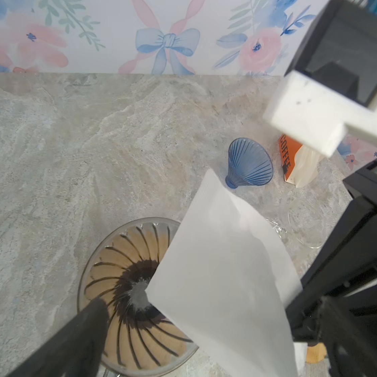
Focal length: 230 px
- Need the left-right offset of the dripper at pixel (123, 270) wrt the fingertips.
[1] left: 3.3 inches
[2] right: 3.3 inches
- [1] left: 3.3 inches
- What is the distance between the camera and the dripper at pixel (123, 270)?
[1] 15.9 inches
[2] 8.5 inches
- [2] 8.5 inches
